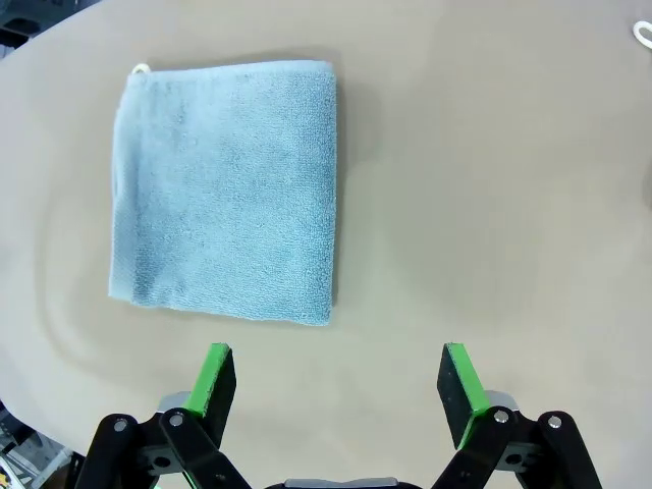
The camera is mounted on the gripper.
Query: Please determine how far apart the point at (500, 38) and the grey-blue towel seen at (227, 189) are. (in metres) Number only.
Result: 0.218
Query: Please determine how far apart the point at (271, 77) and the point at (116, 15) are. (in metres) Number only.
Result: 0.178
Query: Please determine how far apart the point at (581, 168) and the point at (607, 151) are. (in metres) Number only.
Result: 0.028
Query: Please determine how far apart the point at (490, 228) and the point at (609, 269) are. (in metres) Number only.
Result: 0.109
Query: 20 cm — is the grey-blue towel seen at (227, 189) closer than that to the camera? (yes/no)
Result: no
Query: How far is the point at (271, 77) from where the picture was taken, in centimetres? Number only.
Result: 22.0
